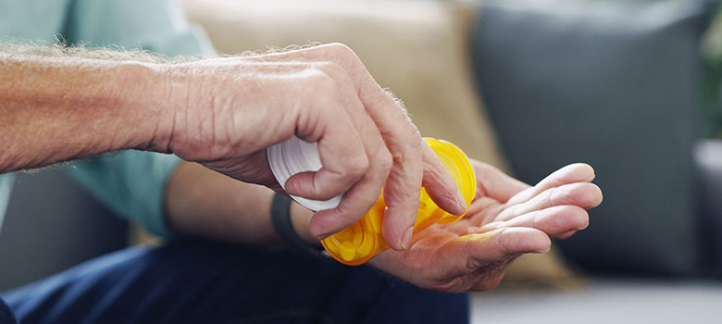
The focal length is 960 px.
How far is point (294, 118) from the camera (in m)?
0.406
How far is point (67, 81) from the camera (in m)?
0.422
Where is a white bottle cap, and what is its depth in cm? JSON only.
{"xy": [295, 164], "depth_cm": 43.8}
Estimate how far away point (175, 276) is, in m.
0.605
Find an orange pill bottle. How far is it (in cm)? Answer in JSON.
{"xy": [427, 216], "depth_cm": 49.4}
